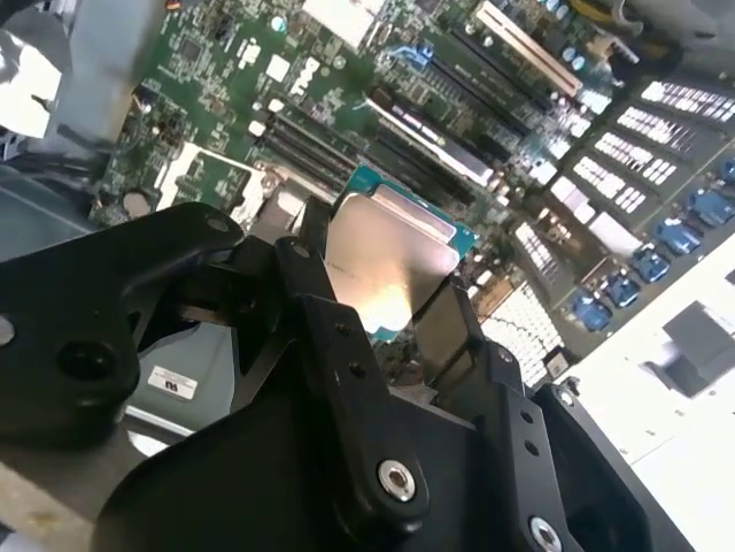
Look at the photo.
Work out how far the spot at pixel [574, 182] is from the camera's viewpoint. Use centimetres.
Roughly 32.3 centimetres
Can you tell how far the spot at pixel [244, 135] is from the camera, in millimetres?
Roughly 328 millimetres
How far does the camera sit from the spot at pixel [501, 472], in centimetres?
Roughly 7.6 centimetres
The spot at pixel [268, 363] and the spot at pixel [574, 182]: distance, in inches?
Roughly 11.7 inches
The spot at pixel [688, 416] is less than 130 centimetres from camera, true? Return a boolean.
True
